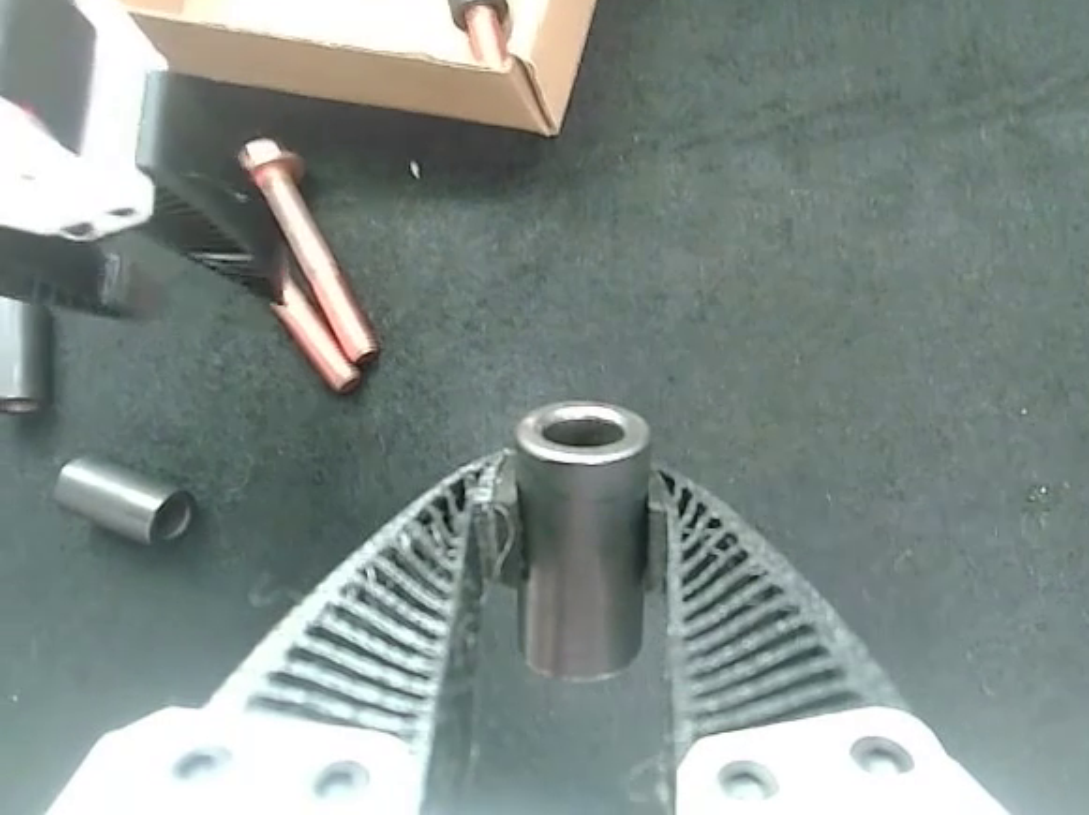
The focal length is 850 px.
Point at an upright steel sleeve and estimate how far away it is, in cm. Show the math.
Location: (580, 542)
Opposite edges: (523, 542), (647, 537)
Span in the image = √((647 − 523)² + (542 − 537)²) = 124 px
Physical span ≈ 1.8 cm
Depth = focal length × physical span ÷ span in the image = 850 × 1.8 ÷ 124 = 12.3 cm
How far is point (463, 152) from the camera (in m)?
0.272
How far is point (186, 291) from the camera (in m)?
0.279
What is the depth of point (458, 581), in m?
0.102
